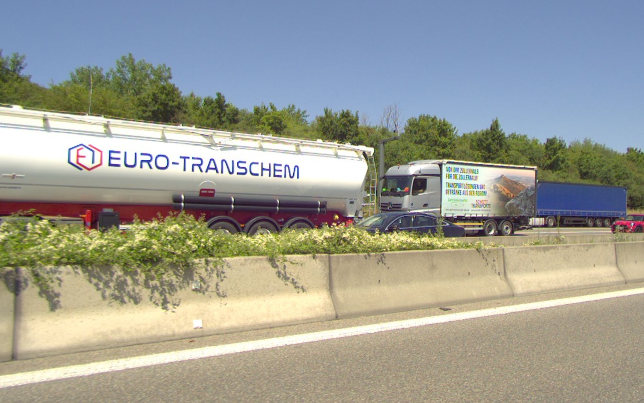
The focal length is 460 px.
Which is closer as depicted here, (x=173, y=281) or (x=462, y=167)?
(x=173, y=281)

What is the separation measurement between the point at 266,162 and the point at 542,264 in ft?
29.1

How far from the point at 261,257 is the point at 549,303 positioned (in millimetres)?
4553

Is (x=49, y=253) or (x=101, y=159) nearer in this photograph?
(x=49, y=253)

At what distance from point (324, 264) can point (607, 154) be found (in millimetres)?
80948

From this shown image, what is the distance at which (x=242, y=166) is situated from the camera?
47.1 feet

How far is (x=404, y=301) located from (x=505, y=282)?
2.25 metres

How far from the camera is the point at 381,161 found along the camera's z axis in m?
17.0

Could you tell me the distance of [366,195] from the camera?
54.8 feet

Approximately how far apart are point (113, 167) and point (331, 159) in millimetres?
6900

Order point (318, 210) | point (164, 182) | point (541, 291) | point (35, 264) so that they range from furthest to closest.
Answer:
point (318, 210)
point (164, 182)
point (541, 291)
point (35, 264)

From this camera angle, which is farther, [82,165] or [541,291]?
[82,165]

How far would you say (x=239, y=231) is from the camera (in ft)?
23.0

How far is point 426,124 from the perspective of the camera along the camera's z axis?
54882 mm

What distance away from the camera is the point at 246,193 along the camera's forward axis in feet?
48.2

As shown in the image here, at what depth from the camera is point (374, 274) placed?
21.7 feet

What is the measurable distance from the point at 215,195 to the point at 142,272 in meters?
9.19

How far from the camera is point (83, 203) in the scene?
501 inches

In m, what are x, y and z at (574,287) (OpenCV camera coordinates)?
(4.65, 1.53, 8.39)

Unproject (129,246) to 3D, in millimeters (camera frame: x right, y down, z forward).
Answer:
(-2157, 481, 5202)

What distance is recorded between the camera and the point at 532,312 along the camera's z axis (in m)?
6.37

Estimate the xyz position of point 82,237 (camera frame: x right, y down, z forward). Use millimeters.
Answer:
(-2861, 412, 5552)

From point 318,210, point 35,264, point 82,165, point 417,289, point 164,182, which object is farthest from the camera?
point 318,210
